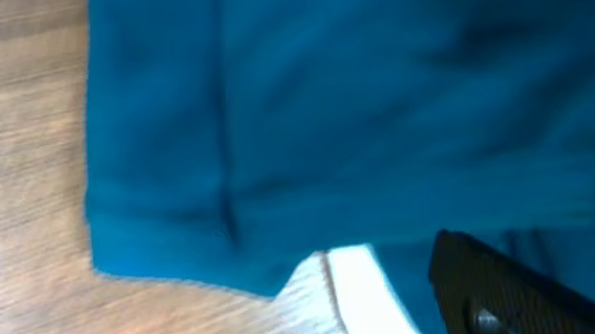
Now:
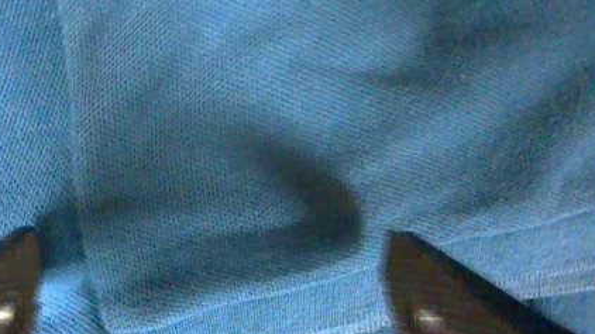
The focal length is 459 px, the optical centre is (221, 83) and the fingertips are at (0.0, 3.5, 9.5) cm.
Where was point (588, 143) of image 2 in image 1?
[581, 111]
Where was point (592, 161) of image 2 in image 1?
[582, 125]
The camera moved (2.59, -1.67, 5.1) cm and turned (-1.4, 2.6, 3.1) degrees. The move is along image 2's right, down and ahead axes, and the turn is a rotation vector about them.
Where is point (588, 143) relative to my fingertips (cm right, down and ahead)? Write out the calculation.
Match in image 1: (581, 111)
Lens distortion: small
Without the rotation = (581, 111) rotated by (1.4, -2.6, -3.1) degrees = (549, 81)
Parallax in y = 81 - 143 = -62 px
Pixels from centre = 81 - 83 = -2 px
Depth = (focal length * move down - pixels from centre * move ahead) / parallax = (459 * (-1.67) - (-2) * 5.1) / (-62) = (-766.53 - (-10.2)) / (-62) = -756.33 / (-62) = 12.2 cm
Right of the camera = (x - centre x) * depth / focal length = (588 - 221) * 12.2 / 459 = 9.8 cm
Down from the camera = (y - centre y) * depth / focal length = (143 - 83) * 12.2 / 459 = 1.6 cm
From the fingertips = (right, down, depth) - fingertips = (9.8, 1.6, 12.2) - (0.0, 3.5, 9.5) = (9.8, -1.9, 2.7) cm
Between the fingers? no
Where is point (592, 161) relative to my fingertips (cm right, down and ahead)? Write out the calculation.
Match in image 1: (582, 125)
Lens distortion: small
Without the rotation = (582, 125) rotated by (1.4, -2.6, -3.1) degrees = (550, 94)
Parallax in y = 94 - 161 = -67 px
Pixels from centre = 94 - 83 = 11 px
Depth = (focal length * move down - pixels from centre * move ahead) / parallax = (459 * (-1.67) - 11 * 5.1) / (-67) = (-766.53 - 56.1) / (-67) = -822.63 / (-67) = 12.3 cm
Right of the camera ~ 10.1 cm
Down from the camera ~ 2.1 cm
From the fingertips = (right, down, depth) - fingertips = (10.1, 2.1, 12.3) - (0.0, 3.5, 9.5) = (10.1, -1.4, 2.8) cm
Between the fingers? no
